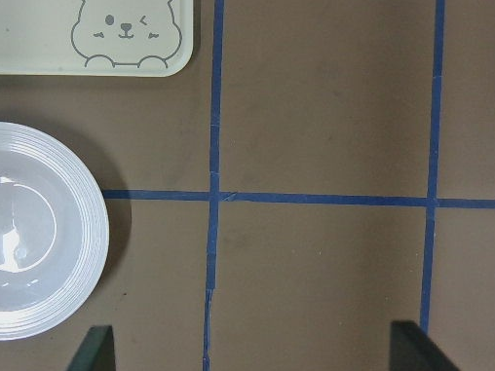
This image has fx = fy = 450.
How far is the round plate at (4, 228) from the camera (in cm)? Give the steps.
True size ≈ 22.5 cm
Opposite edges: (5, 123), (5, 340)
Apparent size = 340 - 123 = 217 px
Depth = focal length × true size / apparent size = 450 × 22.5 / 217 = 46.7 cm
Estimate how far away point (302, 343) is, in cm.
50.3
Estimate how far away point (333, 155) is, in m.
0.493
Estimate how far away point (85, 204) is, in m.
0.462
